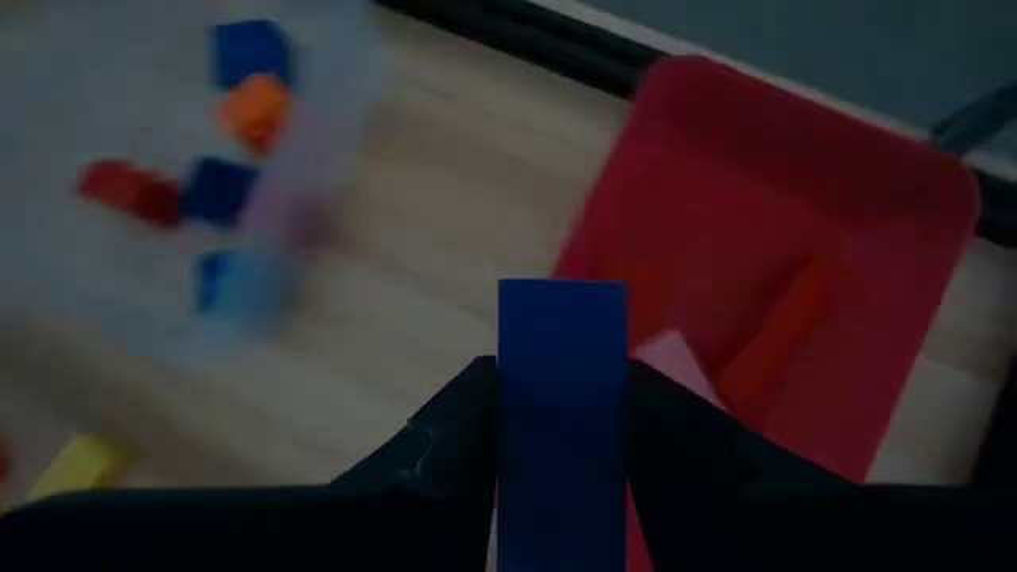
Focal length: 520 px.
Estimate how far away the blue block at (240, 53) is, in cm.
26.0
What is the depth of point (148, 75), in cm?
28.8
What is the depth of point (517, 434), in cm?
9.7
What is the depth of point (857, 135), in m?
0.192
